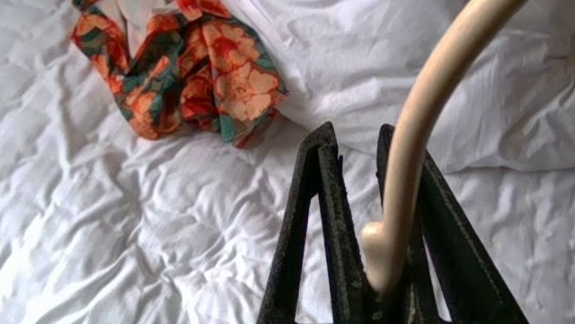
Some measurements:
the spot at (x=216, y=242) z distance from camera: 80.3 centimetres
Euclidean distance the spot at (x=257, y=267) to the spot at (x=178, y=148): 23.0 centimetres
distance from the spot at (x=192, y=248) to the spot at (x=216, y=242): 3.4 centimetres
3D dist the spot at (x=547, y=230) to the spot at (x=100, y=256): 65.8 centimetres
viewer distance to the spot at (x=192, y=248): 79.2 centimetres
